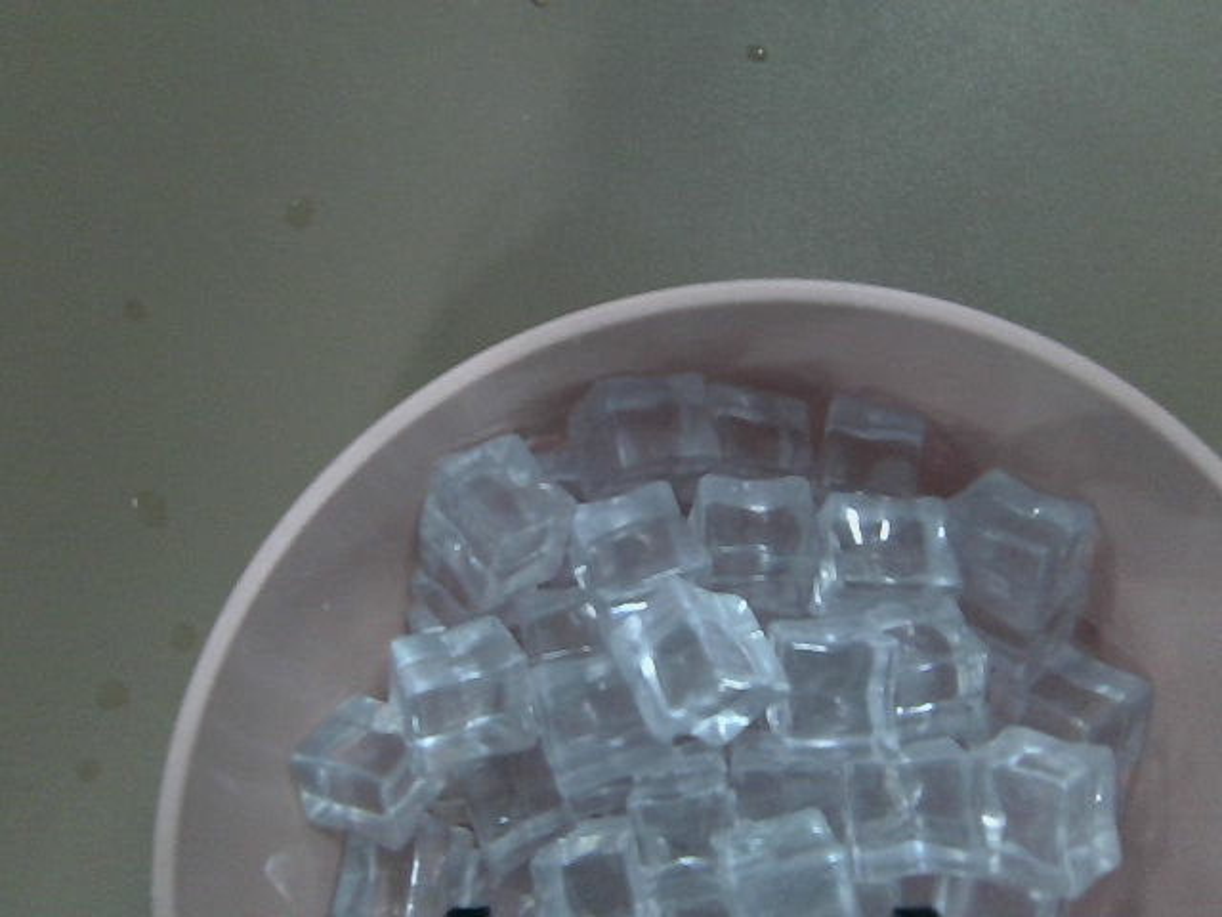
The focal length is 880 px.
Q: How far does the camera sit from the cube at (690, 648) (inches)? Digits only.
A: 6.4
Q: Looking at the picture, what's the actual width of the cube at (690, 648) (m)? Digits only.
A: 0.028
